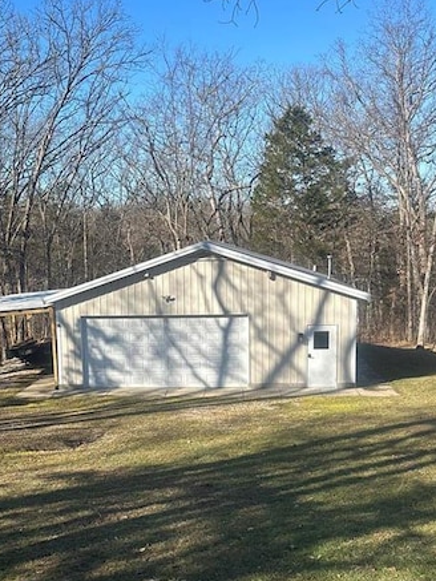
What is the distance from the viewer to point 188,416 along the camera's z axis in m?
14.6

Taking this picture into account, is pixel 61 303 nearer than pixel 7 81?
Yes

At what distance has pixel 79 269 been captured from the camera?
1638 inches

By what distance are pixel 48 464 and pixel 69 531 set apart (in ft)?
10.9

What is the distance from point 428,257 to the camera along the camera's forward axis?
3043 centimetres

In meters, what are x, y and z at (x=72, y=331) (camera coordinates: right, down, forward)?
(-3.83, 1.10, 18.71)

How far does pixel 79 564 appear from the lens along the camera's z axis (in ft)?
20.3

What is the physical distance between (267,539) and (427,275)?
2465 cm

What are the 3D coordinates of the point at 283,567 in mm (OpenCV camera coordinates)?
(575, 2408, 6066)

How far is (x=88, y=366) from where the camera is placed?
61.2 feet

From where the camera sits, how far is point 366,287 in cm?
3577

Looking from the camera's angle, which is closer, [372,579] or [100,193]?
[372,579]

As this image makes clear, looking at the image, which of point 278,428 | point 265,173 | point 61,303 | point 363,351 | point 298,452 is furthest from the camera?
point 265,173

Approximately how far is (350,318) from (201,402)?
4.70m

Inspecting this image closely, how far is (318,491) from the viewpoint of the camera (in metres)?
8.62

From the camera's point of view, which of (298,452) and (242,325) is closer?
(298,452)

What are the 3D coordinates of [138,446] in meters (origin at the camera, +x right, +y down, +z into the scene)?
(-1.31, 2.58, 11.61)

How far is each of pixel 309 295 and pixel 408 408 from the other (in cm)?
456

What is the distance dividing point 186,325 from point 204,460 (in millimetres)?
8395

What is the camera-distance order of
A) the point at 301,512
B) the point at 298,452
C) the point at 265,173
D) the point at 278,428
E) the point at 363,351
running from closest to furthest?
the point at 301,512 → the point at 298,452 → the point at 278,428 → the point at 363,351 → the point at 265,173

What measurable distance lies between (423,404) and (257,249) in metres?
23.6

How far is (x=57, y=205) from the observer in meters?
37.8

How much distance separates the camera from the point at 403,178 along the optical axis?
3202cm
